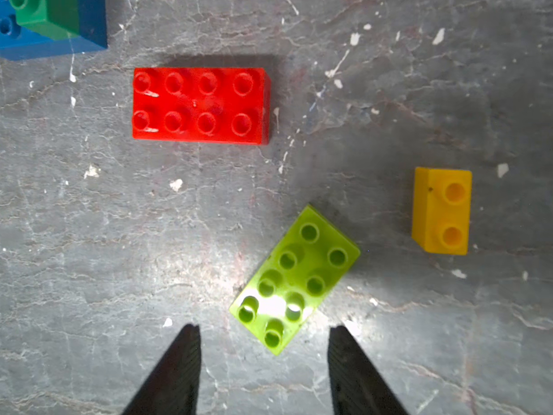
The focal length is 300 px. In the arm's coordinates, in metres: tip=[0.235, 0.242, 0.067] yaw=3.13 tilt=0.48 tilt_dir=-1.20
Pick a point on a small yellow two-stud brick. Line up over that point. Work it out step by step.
Small yellow two-stud brick: pixel (443, 187)
Going straight down, the gripper lands at: (289, 284)
Gap right in the image ~ 0.060 m
Gap up in the image ~ 0.044 m
Image right, in the arm's axes = (cos(yaw), sin(yaw)) = (cos(3.13), sin(3.13)) = (-1.000, 0.012)
Image up, in the arm's axes = (-sin(yaw), cos(yaw)) = (-0.012, -1.000)
Move = gap right * image right + gap up * image up = 0.060 * (-1.000, 0.012) + 0.044 * (-0.012, -1.000) = (-0.061, -0.043) m
New position = tip + move = (0.235, 0.242) + (-0.061, -0.043) = (0.174, 0.199) m
Length of the move = sqrt((-0.061)**2 + (-0.043)**2) = 0.075 m
Already lined up (within 0.02 m)? 0.075 >= 0.02, so no
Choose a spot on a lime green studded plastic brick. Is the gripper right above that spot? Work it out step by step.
Lime green studded plastic brick: pixel (315, 254)
Going straight down, the gripper lands at: (289, 284)
Gap right in the image ~ 0.012 m
Gap up in the image ~ 0.013 m
Image right, in the arm's axes = (cos(yaw), sin(yaw)) = (cos(3.13), sin(3.13)) = (-1.000, 0.012)
Image up, in the arm's axes = (-sin(yaw), cos(yaw)) = (-0.012, -1.000)
Move = gap right * image right + gap up * image up = 0.012 * (-1.000, 0.012) + 0.013 * (-0.012, -1.000) = (-0.012, -0.013) m
New position = tip + move = (0.235, 0.242) + (-0.012, -0.013) = (0.223, 0.229) m
Length of the move = sqrt((-0.012)**2 + (-0.013)**2) = 0.018 m
Lined up (within 0.02 m)? 0.018 < 0.02, so yes
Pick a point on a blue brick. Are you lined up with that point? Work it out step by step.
Blue brick: pixel (10, 41)
Going straight down, the gripper lands at: (289, 284)
Gap right in the image ~ -0.134 m
Gap up in the image ~ 0.106 m
Image right, in the arm's axes = (cos(yaw), sin(yaw)) = (cos(3.13), sin(3.13)) = (-1.000, 0.012)
Image up, in the arm's axes = (-sin(yaw), cos(yaw)) = (-0.012, -1.000)
Move = gap right * image right + gap up * image up = -0.134 * (-1.000, 0.012) + 0.106 * (-0.012, -1.000) = (0.133, -0.108) m
New position = tip + move = (0.235, 0.242) + (0.133, -0.108) = (0.368, 0.134) m
Length of the move = sqrt(0.133**2 + (-0.108)**2) = 0.171 m
Lined up (within 0.02 m)? 0.171 >= 0.02, so no
